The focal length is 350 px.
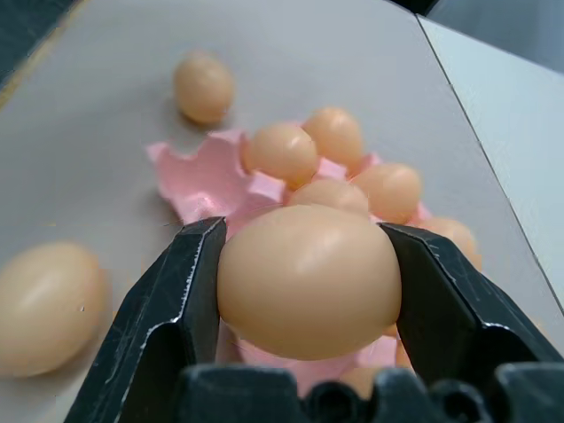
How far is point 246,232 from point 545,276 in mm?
281

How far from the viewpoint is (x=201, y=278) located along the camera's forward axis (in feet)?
0.232

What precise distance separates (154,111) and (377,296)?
20.0 centimetres

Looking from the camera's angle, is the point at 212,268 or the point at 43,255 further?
the point at 43,255

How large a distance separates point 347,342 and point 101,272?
0.336 ft

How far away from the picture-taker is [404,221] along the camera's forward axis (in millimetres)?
206

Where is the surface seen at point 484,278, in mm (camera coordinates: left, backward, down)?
(-39, -67, 13)

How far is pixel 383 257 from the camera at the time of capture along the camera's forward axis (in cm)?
8.3

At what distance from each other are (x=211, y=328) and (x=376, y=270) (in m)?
0.039

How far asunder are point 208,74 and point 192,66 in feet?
0.036

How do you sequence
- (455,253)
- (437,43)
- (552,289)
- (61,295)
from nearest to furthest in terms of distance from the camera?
(455,253) → (61,295) → (552,289) → (437,43)

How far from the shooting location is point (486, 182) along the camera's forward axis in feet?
1.058

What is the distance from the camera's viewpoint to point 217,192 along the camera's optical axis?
0.197 metres

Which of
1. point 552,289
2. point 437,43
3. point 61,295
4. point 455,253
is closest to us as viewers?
point 455,253

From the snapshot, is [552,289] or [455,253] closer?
[455,253]

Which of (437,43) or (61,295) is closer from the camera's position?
(61,295)

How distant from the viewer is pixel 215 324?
0.260ft

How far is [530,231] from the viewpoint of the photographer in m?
0.297

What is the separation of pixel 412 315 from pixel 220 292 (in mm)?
44

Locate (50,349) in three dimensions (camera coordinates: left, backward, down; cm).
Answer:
(7.5, -11.2, 4.5)

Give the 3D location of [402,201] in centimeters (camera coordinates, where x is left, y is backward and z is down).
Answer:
(-6.9, -20.3, -0.6)

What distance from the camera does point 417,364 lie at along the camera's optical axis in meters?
0.075

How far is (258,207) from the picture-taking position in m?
0.176
